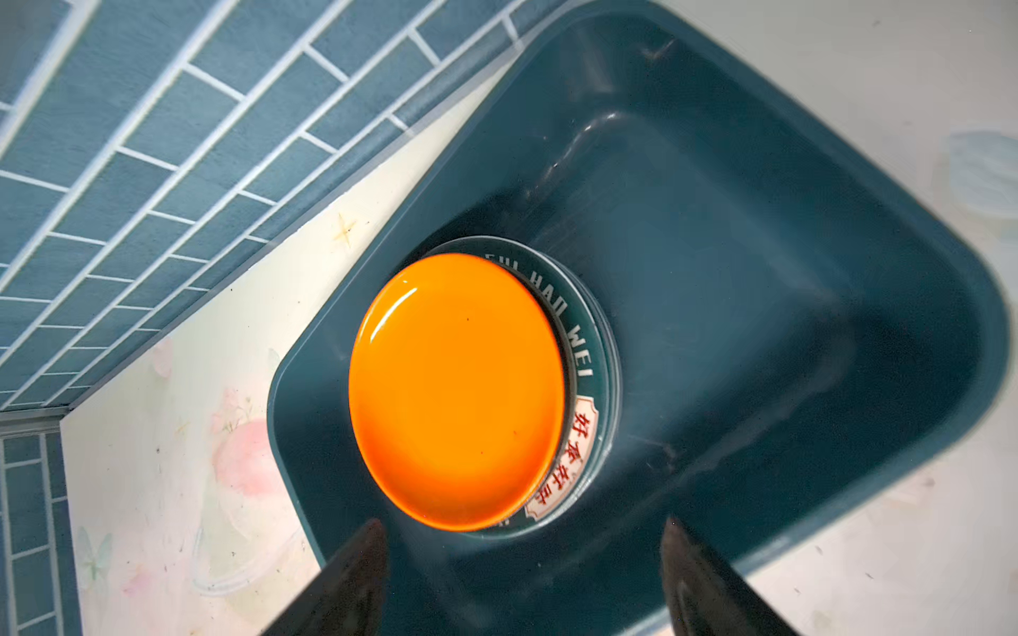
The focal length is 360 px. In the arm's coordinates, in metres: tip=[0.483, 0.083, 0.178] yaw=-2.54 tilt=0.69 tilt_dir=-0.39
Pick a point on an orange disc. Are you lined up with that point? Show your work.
Orange disc: pixel (457, 378)
Spot straight below the gripper: (599, 446)
Offset right in the picture ~ -0.087 m
Offset up in the picture ~ 0.036 m
Picture right, in the arm's axes = (cos(yaw), sin(yaw)) = (cos(-2.54), sin(-2.54)) = (-0.824, -0.566)
Picture up, in the arm's axes = (-sin(yaw), cos(yaw)) = (0.566, -0.824)
Move = offset right * picture right + offset up * picture up = -0.087 * (-0.824, -0.566) + 0.036 * (0.566, -0.824) = (0.092, 0.020) m
Goal = tip + move = (0.483, 0.083) + (0.092, 0.020) = (0.575, 0.103) m
Distance to move = sqrt(0.092**2 + 0.020**2) = 0.094 m
Lined up (within 0.02 m)? 0.094 >= 0.02, so no
